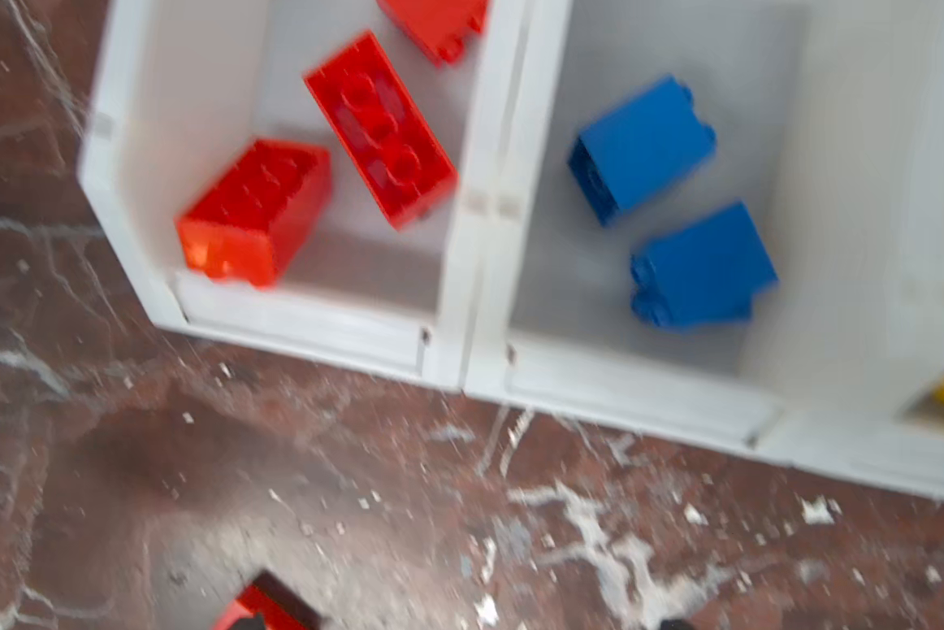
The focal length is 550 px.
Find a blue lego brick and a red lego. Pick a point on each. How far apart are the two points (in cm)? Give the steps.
Blue lego brick: pixel (649, 141), depth ≈ 19.5 cm
Red lego: pixel (357, 87), depth ≈ 21.4 cm
Offset in the image plane ≈ 11.0 cm
Depth offset = 21.4 − 19.5 = 1.9 cm
Total distance = √(offset in the image plane² + depth offset²) = √(11.0² + 1.9²) = 11.2 cm
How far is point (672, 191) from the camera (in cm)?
22.6
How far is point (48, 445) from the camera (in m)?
0.245
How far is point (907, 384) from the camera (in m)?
0.155
